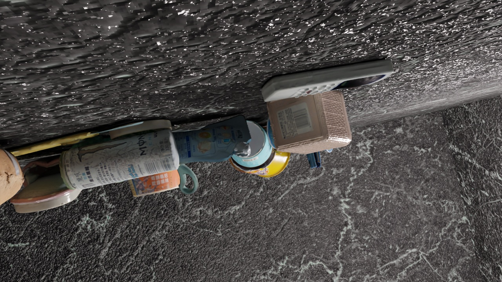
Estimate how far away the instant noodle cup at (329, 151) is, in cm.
68.2
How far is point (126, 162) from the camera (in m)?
0.463
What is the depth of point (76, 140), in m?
0.462
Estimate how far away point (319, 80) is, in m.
0.408
